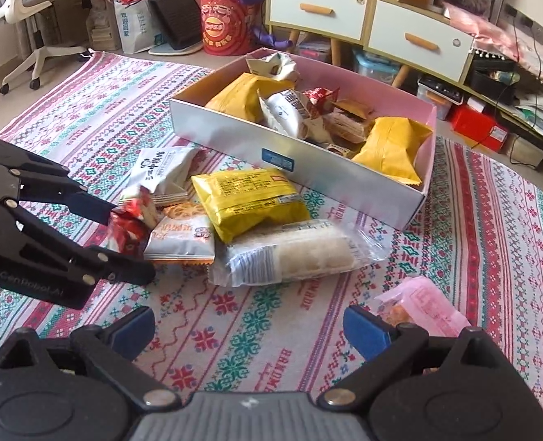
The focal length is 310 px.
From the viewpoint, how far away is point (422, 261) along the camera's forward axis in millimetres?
228

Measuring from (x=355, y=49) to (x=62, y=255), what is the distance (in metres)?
1.302

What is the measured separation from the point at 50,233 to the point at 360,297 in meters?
0.198

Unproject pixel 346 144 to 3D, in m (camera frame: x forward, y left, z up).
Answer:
(0.305, -0.079, 0.080)

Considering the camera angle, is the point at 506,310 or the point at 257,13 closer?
the point at 506,310

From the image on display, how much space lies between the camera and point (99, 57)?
17.40 inches

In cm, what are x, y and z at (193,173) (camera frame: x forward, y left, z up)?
(27.7, 7.3, 4.5)

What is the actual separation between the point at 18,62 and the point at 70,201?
224.9 centimetres

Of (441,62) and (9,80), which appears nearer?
(441,62)

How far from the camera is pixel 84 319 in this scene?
17.4 cm

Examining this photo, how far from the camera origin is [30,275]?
0.100 meters

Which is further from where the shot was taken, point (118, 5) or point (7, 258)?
point (118, 5)

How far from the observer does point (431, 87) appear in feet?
3.138

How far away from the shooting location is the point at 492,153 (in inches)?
37.57

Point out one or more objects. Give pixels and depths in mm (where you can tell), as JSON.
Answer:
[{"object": "pink packet", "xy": [421, 302], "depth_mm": 174}, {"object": "clear-wrapped rice cracker pack", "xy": [292, 253]}]

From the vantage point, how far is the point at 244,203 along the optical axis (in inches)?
8.21

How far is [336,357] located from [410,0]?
1.120 m

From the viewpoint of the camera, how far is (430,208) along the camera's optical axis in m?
0.269
